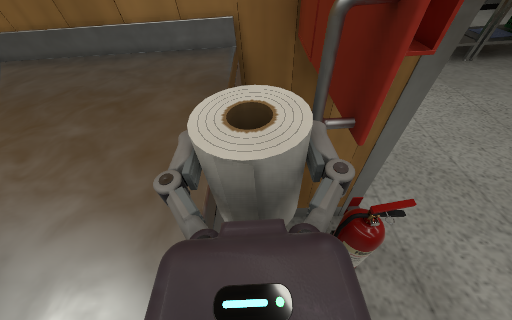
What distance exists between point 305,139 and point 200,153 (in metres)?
0.046

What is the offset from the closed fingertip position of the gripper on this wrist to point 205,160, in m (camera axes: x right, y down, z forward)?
(-0.020, 0.013, -0.032)

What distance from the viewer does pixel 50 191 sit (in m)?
0.207

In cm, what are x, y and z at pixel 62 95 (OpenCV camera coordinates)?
(-34.4, -11.5, 35.3)

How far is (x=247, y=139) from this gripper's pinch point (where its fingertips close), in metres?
0.035

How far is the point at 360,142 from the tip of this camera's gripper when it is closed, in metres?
0.138

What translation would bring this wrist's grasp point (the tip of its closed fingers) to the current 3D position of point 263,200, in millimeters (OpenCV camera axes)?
(6, 32, -21)

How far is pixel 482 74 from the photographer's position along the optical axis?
6.844ft

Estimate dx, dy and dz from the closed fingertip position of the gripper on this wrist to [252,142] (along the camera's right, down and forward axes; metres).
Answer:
(0.001, 0.005, -0.037)

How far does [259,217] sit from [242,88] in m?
0.074

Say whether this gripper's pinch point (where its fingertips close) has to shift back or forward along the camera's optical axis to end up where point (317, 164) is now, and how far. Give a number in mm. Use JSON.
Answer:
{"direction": "back", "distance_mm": 26}

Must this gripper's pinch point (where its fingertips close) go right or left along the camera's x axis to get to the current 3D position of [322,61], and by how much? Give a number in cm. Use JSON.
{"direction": "right", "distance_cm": 5.7}

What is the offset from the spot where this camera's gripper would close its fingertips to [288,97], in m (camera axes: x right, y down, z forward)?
(0.019, -0.021, -0.015)

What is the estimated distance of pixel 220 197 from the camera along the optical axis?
107mm

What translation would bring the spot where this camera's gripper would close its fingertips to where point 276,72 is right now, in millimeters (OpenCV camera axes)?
(57, -220, 408)

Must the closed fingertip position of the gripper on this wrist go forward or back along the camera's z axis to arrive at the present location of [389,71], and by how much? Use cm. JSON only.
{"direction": "forward", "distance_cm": 3.2}

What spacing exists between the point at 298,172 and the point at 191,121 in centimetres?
5.8

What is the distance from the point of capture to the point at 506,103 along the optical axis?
67.99 inches

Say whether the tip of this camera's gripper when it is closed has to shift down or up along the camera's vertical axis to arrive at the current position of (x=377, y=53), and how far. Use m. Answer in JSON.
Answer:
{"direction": "up", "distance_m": 0.076}

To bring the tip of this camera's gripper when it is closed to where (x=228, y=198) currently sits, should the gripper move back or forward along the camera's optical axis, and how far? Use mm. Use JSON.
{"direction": "back", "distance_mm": 19}
